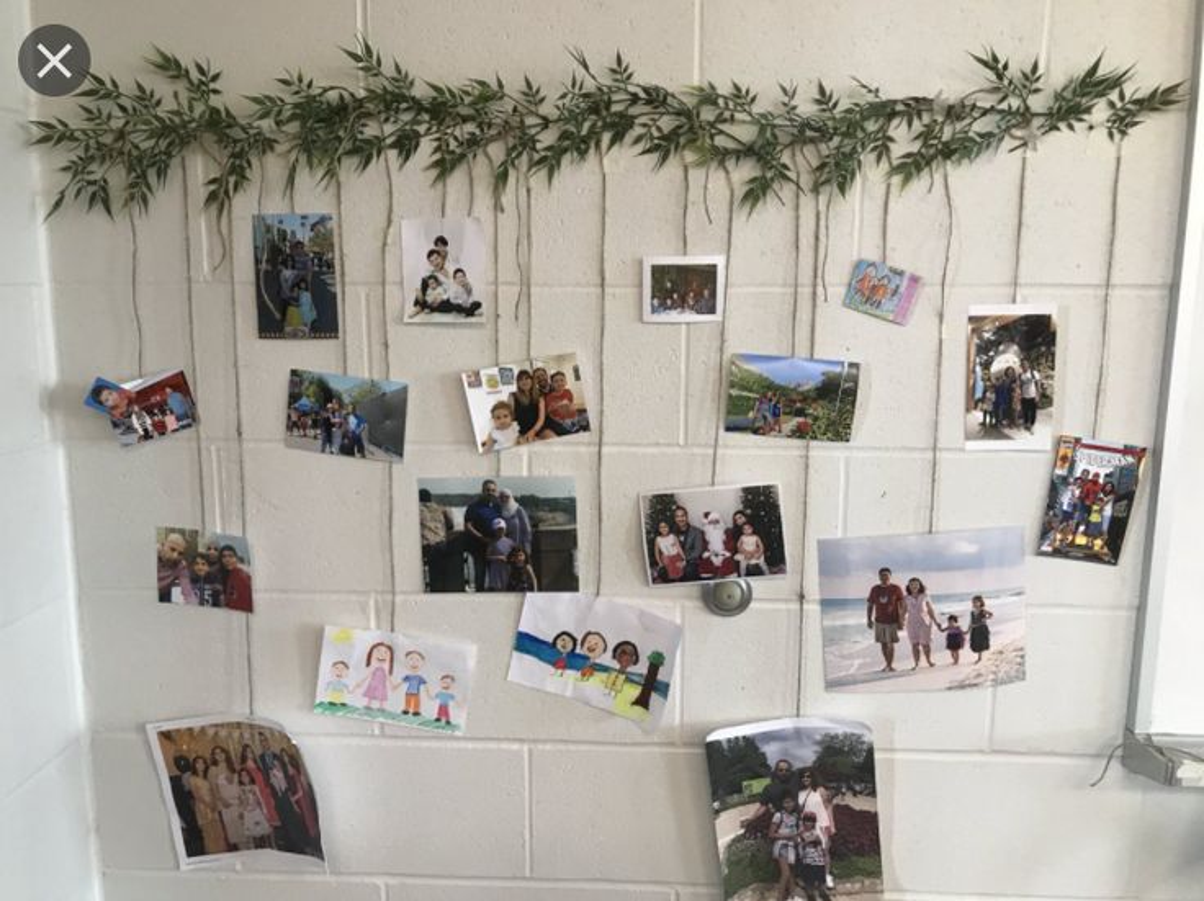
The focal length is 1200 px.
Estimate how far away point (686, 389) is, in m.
1.489
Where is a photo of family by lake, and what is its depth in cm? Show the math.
Location: (923, 610)
Endpoints: (822, 620), (1023, 600)
Size in pixels = √((1023 - 822)² + (620 - 600)²) = 202 px
Actual size ≈ 25.4 cm
Depth = focal length · actual size / size in pixels = 1200 · 25.4 / 202 = 150.9 cm
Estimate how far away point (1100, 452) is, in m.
1.469
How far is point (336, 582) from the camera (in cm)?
154.4
